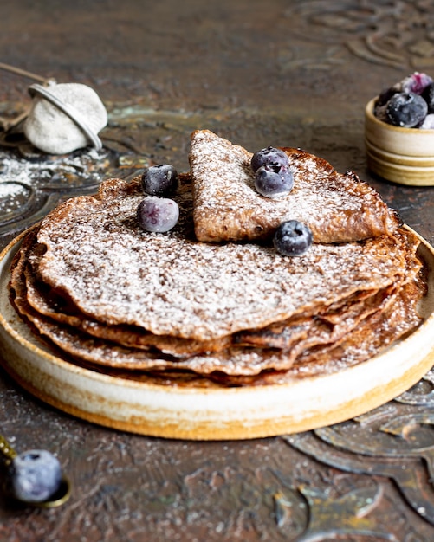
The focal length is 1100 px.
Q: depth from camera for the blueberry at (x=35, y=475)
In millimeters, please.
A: About 393 mm
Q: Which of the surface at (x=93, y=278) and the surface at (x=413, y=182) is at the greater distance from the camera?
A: The surface at (x=413, y=182)
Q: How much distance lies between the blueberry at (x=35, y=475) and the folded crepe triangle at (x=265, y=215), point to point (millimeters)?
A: About 155 mm
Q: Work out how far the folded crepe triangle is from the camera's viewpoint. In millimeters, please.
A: About 476 mm
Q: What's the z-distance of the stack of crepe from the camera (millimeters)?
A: About 453 mm
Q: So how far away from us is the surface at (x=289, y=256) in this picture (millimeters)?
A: About 465 mm
